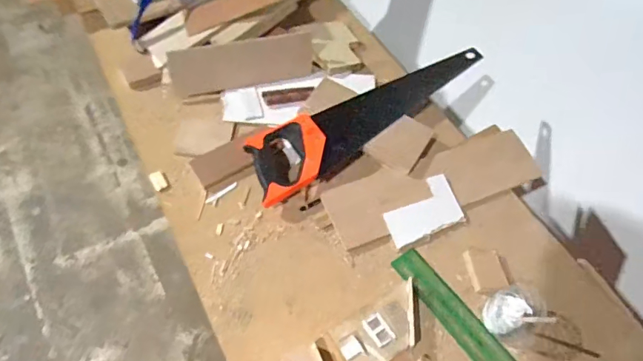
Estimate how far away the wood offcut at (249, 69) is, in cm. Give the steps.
Edges: (169, 75), (313, 52)
True size ≈ 26.5 cm
Size in the image = sqrt((313 - 169)^2 + (75 - 52)^2) = 146 px
Focal length ≈ 450 px
Distance = focal length * true size / size in the image = 450 * 26.5 / 146 = 81.7 cm
